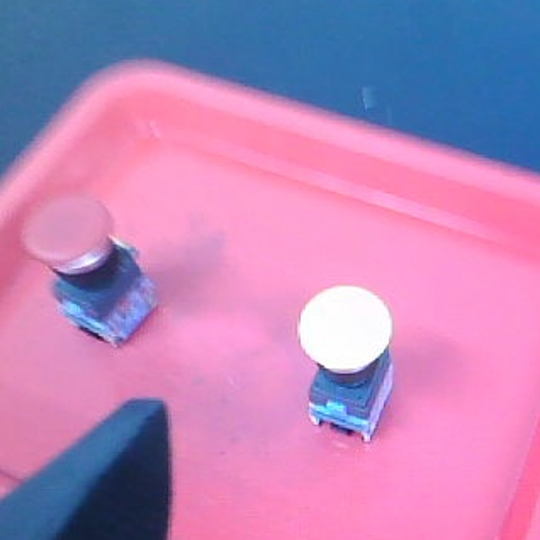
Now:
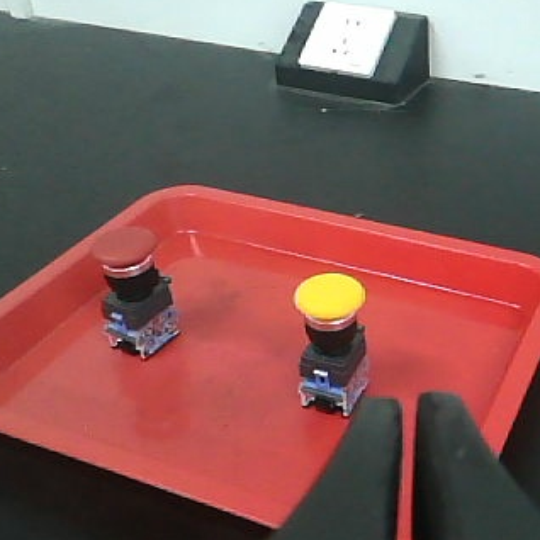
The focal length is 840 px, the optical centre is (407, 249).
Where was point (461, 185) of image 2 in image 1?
[495, 49]
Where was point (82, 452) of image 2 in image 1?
hidden
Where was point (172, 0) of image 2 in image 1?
out of view
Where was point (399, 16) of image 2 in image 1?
out of view
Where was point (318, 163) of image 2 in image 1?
[312, 8]
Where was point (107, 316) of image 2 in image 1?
[62, 302]
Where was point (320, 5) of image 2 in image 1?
out of view
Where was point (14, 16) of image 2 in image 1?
out of view
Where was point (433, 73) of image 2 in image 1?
out of view
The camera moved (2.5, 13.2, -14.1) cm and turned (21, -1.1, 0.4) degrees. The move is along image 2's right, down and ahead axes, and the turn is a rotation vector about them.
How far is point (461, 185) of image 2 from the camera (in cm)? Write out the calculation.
Same point in image 1: (495, 49)
Lens distortion: small
Without the rotation = (495, 49) rotated by (-21, 1.1, -0.4) degrees = (509, 360)
Disparity in y = 360 − 185 = 175 px
Pixels from centre = 360 − 249 = 111 px
Depth = (focal length × move down − pixels from centre × move ahead) ÷ disparity = (840 × 13.2 − 111 × (-14.1)) ÷ 175 = (11088 − (-1565.1)) ÷ 175 = 12653.1 ÷ 175 = 72.3 cm
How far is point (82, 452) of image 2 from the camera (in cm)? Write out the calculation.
Same point in image 1: hidden, so can't triangulate
Estimated depth ≈ 42.5 cm
